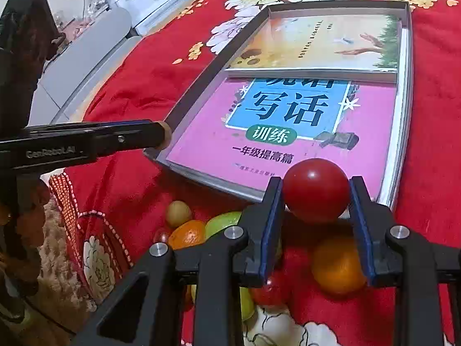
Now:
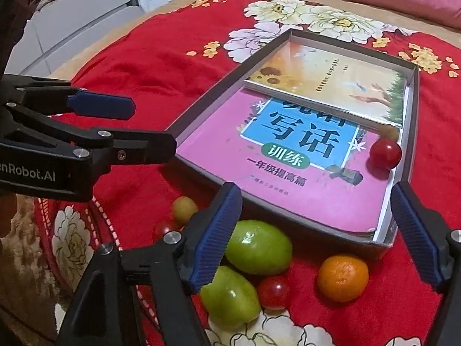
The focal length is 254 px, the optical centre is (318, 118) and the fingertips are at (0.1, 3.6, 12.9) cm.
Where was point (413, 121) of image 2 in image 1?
[409, 60]
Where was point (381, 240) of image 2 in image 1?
[388, 204]
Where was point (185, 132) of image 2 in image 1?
[174, 137]
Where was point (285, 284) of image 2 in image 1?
[278, 278]
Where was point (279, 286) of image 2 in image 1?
[270, 282]
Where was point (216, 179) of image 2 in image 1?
[202, 176]
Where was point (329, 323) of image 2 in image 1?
[333, 318]
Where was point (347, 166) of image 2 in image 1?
[339, 129]
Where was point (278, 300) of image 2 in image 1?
[270, 297]
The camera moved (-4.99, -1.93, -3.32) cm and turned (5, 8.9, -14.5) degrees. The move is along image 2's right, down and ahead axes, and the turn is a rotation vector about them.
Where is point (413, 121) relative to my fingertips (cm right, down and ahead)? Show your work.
Same point in image 1: (409, 60)
Lens distortion: small
Corrected for the turn = (409, 60) rotated by (-5, -8.9, 14.5) degrees = (374, 103)
Parallax in x = 374 - 413 = -39 px
Pixels from centre = 374 - 318 = 56 px
Depth = (focal length * move right - pixels from centre * move ahead) / parallax = (254 * (-4.99) - 56 * (-3.32)) / (-39) = (-1267.46 - (-185.92)) / (-39) = -1081.54 / (-39) = 27.7 cm
Right of the camera ~ 11.0 cm
Down from the camera ~ 0.3 cm
Offset = (right, down, depth) - fingertips = (11.0, 0.3, 27.7) - (0.1, 3.6, 12.9) = (10.9, -3.3, 14.8) cm
Is that point where the fingertips would close? no
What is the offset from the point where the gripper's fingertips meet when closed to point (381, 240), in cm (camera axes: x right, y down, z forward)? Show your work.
Same point in image 1: (388, 204)
Lens distortion: too large to triangulate
Depth by eye ~ 18.2 cm
Right of the camera ~ 5.1 cm
Down from the camera ~ 9.8 cm
Offset = (right, down, depth) - fingertips = (5.1, 9.8, 18.2) - (0.1, 3.6, 12.9) = (5.0, 6.2, 5.3) cm
Is that point where the fingertips would close? no
